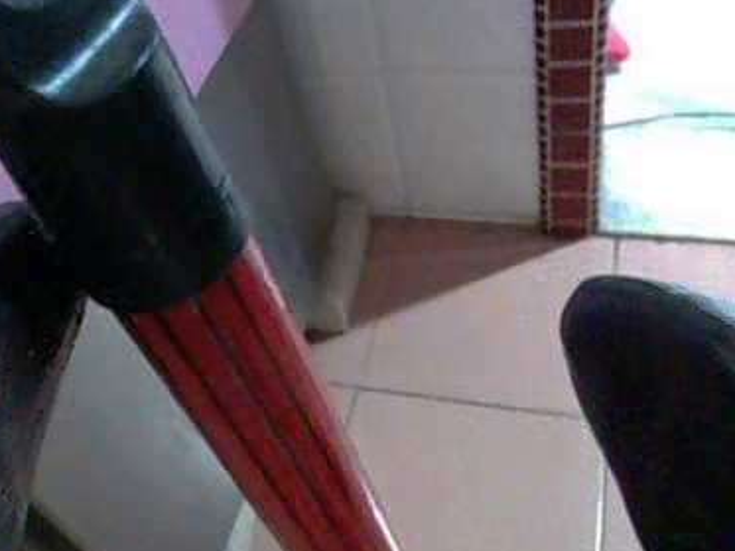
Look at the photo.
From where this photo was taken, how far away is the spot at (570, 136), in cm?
99.0cm
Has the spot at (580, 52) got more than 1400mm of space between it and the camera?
no
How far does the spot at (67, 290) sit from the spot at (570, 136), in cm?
95.8cm
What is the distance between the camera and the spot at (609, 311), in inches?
3.8in
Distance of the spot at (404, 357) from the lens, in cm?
101.5cm
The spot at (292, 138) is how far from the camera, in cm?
92.3cm
